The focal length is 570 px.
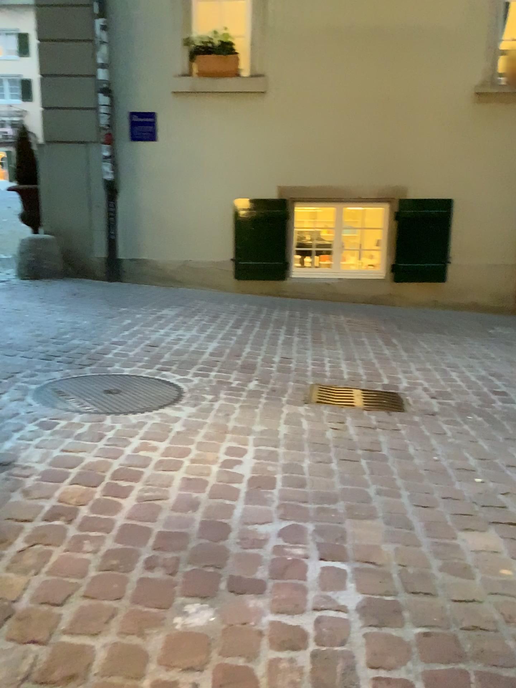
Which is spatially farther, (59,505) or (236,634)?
(59,505)

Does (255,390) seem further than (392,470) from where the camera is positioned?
Yes

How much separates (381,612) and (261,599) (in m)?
0.28

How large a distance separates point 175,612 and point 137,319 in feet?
11.0

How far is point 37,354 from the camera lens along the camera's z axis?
3.35 meters

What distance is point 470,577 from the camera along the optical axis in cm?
146

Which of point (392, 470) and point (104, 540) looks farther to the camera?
point (392, 470)

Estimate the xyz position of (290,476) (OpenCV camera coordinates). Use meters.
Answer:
(0.12, 0.49, 1.98)

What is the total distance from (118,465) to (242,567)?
693mm

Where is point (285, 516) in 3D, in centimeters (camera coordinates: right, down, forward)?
(8, 54, 171)

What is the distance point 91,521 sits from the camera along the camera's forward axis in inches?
64.2

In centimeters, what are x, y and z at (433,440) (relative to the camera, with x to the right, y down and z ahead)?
(75, 44, 242)

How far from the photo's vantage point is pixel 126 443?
215 centimetres

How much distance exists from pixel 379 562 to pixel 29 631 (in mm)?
860

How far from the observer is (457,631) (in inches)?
49.6

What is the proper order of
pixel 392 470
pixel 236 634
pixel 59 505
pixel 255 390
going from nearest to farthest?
pixel 236 634, pixel 59 505, pixel 392 470, pixel 255 390

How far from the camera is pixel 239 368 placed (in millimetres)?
3359

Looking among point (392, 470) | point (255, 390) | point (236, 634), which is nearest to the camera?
point (236, 634)

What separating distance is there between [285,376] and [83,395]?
3.76 feet

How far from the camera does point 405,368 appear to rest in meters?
3.60

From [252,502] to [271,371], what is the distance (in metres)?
1.62

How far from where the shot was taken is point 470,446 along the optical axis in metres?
2.36

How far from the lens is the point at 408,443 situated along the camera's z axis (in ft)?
7.79
